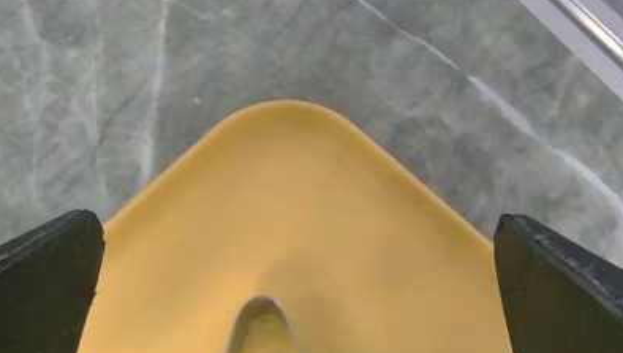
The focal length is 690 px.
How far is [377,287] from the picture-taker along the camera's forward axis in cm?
23.2

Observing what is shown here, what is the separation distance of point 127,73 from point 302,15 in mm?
73

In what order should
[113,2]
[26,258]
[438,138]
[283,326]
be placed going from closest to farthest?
[26,258], [283,326], [438,138], [113,2]

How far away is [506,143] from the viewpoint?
0.253 m

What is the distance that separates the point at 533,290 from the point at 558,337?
0.043 ft

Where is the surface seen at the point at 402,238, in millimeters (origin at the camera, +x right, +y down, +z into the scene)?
(31, 21, 236)

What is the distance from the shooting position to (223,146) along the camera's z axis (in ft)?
0.809

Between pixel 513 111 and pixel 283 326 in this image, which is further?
pixel 513 111

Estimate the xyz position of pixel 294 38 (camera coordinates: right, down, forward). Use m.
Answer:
(-0.006, -0.055, 0.271)

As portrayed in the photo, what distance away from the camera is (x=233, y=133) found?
0.809ft

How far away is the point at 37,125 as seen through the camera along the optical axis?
26.0 centimetres

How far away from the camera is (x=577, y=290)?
101 mm

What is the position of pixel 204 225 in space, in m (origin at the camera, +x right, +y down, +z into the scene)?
(-0.037, 0.017, 0.241)

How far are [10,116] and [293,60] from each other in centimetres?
11.0

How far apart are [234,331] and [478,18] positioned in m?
0.154

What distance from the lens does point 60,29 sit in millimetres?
275

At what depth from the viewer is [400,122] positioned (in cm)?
25.8

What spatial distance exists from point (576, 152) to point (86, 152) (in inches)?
7.14

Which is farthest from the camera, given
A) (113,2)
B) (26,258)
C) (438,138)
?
(113,2)

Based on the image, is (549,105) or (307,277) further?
(549,105)

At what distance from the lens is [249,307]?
0.222 meters

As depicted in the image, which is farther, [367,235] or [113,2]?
[113,2]

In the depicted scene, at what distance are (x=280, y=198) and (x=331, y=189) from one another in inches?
0.71
